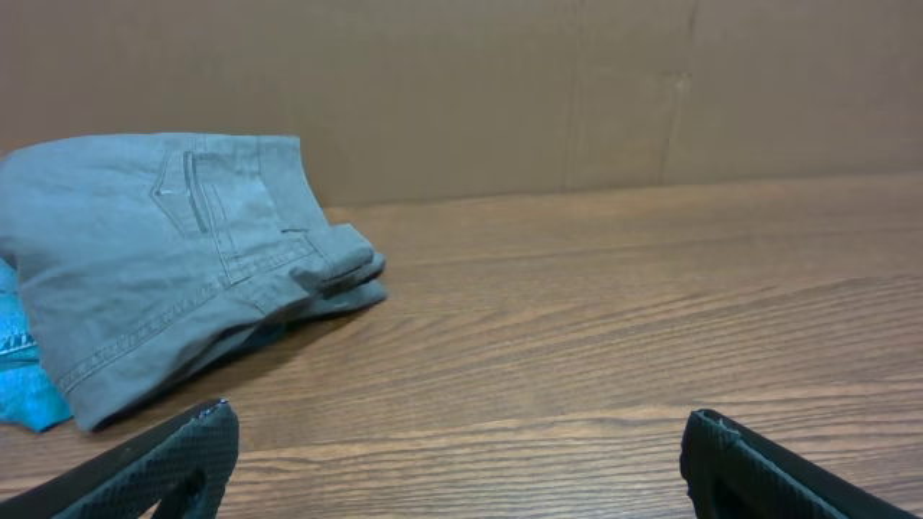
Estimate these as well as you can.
By how much, and which way, is the grey garment at pixel (170, 242) off to the side of the gripper? Use a full sentence.
=> In the left-right direction, the grey garment at pixel (170, 242) is displaced from the claw by 7.8 inches left.
How far is the cloth at pixel (33, 405) displaced sideways from the gripper fingers? Use a full sentence.
=> For the fingers to line up with the cloth at pixel (33, 405), the hand should shift 11.0 inches left.
How far is the cloth at pixel (33, 405) from where the picture was taken? Use a full sentence.
=> The image puts the cloth at pixel (33, 405) at a depth of 11.9 inches.
